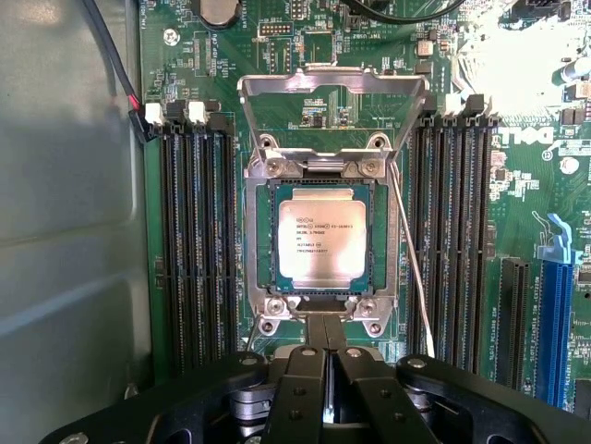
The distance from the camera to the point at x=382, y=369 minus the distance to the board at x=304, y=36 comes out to -76 millimetres.
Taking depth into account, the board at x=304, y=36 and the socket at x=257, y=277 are 122 millimetres apart.
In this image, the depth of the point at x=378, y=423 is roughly 73 millimetres.
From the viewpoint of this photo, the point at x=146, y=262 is 195 millimetres away.
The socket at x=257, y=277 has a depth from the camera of 189 millimetres.
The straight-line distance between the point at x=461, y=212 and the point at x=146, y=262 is 165 millimetres.
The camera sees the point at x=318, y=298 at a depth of 184 millimetres.
